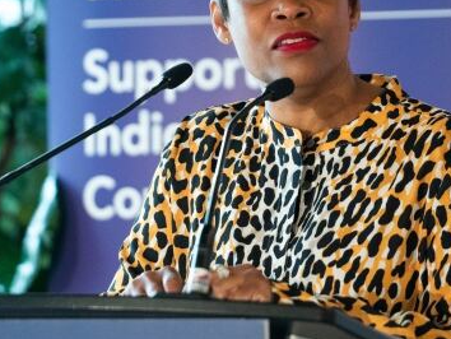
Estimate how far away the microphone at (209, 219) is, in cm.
337.8
